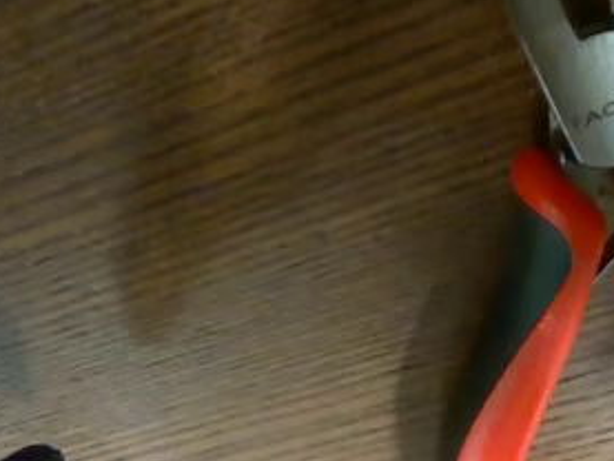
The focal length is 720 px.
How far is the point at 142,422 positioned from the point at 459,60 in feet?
0.25

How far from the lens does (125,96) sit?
0.09 m

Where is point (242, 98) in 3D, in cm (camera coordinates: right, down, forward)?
(-0.7, -1.6, 8.9)

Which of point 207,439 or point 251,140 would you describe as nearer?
point 251,140

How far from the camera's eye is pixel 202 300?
0.10 metres

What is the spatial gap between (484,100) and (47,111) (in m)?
0.05

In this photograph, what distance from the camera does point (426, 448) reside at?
0.375 feet

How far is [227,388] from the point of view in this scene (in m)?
0.11

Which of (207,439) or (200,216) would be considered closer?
(200,216)

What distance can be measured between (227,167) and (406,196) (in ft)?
0.08

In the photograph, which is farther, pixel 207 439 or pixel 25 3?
pixel 207 439

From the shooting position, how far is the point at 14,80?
92 millimetres

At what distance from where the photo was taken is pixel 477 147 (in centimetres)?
8.8

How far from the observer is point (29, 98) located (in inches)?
3.65

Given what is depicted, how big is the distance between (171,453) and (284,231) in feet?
0.15

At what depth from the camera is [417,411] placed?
11.0 cm

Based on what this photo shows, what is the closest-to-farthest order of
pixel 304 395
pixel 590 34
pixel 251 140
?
pixel 590 34
pixel 251 140
pixel 304 395

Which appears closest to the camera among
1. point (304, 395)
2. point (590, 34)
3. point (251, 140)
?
point (590, 34)

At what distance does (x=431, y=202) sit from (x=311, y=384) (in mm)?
36

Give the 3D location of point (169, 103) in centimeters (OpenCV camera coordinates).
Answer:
(-1.6, -1.6, 9.0)

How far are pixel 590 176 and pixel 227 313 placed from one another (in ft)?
0.18

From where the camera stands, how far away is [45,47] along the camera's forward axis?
89mm

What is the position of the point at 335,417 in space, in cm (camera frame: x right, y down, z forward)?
(0.5, 2.9, 11.3)
